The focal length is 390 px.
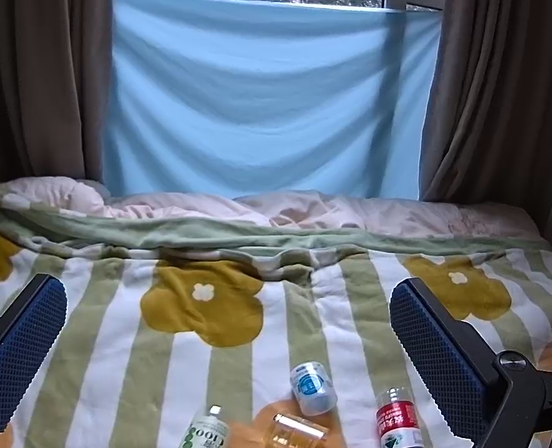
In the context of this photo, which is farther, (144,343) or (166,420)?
(144,343)

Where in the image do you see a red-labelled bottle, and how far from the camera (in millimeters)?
(398, 423), 499 millimeters

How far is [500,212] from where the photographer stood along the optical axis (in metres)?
1.143

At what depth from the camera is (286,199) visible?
108.2 centimetres

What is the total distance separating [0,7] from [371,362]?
121.6cm

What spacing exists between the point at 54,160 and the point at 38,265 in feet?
1.282

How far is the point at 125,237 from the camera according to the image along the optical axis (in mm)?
828

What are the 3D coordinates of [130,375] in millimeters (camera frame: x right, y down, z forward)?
(-235, 263, 583)

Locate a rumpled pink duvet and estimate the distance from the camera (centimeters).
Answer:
(293,205), 105.8 centimeters

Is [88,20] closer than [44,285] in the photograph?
No

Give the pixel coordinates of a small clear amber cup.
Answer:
[294, 437]

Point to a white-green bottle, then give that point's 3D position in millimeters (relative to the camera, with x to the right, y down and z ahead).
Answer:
(201,441), at (-89, 297, 453)

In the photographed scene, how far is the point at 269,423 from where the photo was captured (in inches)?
21.72

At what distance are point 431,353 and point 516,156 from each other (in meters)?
1.360

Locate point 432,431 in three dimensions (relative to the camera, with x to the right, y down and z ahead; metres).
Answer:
(0.268, 0.352, 0.539)

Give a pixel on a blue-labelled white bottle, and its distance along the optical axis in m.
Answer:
(313, 388), 0.555 m

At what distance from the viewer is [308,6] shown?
1.019 meters

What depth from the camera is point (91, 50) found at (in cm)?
87.3

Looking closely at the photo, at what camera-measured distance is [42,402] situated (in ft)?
1.614

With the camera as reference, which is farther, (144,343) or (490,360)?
(144,343)

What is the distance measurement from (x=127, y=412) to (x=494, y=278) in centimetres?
83.0

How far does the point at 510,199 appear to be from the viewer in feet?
4.042

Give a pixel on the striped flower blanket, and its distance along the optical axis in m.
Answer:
(105,380), 0.562 m
